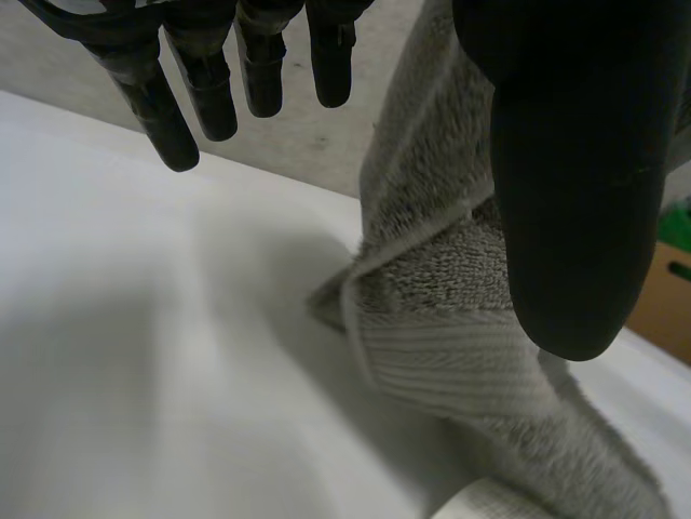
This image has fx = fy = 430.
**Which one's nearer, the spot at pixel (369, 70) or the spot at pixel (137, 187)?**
spot at pixel (137, 187)

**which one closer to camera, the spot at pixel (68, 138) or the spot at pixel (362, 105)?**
spot at pixel (68, 138)

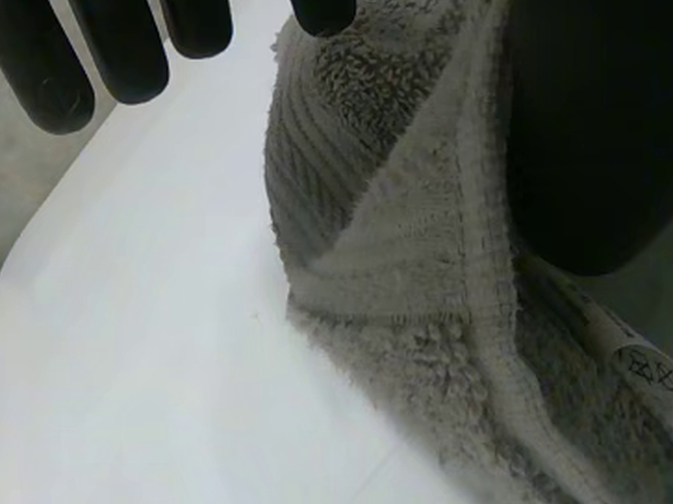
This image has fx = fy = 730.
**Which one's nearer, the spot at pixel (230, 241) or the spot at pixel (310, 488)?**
spot at pixel (310, 488)

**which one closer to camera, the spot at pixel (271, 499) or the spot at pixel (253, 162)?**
spot at pixel (271, 499)

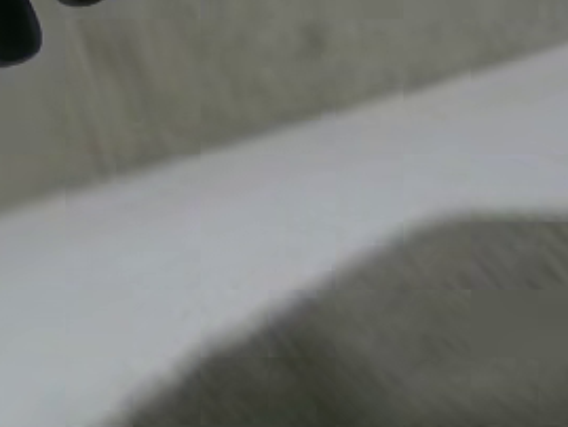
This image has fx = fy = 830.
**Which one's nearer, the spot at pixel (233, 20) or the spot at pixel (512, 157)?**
spot at pixel (512, 157)

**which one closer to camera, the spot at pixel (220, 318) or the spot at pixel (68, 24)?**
spot at pixel (220, 318)

